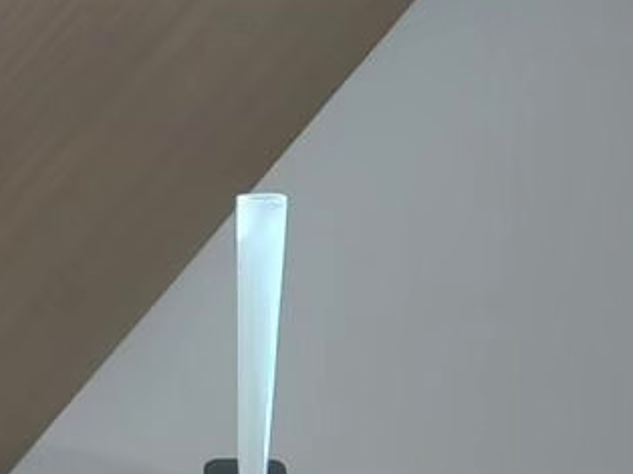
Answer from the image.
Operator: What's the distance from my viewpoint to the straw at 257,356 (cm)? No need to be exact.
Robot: 15 cm
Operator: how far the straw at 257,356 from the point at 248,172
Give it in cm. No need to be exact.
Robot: 59 cm
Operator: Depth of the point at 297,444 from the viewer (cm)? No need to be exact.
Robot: 69 cm
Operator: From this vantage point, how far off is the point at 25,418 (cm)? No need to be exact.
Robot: 66 cm
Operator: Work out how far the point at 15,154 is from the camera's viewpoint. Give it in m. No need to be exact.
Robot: 0.43 m
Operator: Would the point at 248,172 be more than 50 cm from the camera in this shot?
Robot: yep
